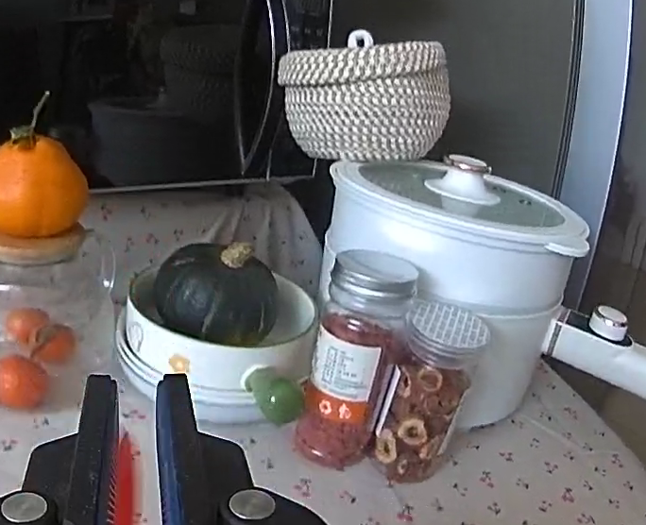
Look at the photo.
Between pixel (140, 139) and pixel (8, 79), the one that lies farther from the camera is pixel (140, 139).
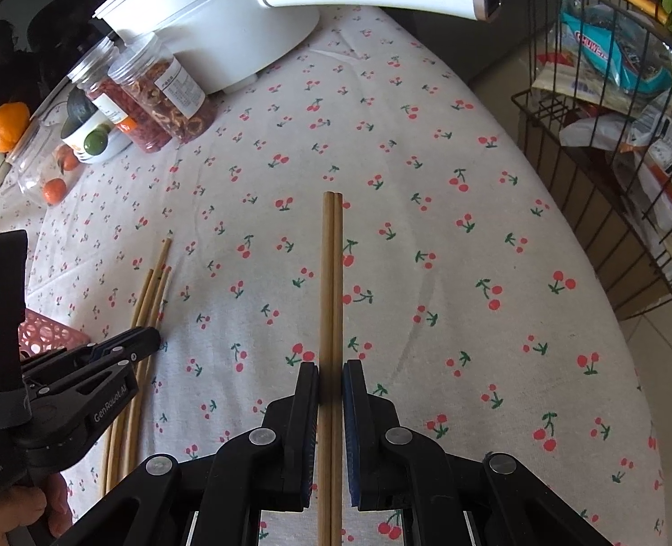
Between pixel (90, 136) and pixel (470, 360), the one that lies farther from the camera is pixel (90, 136).
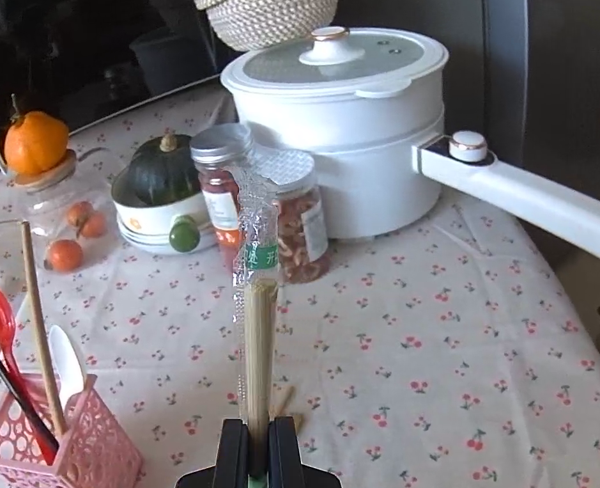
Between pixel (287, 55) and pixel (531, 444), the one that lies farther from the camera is pixel (287, 55).
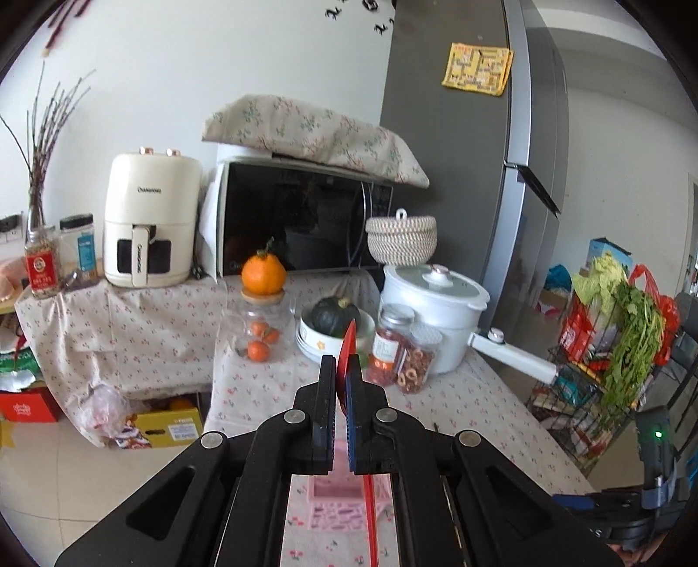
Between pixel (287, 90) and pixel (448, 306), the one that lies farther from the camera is pixel (287, 90).
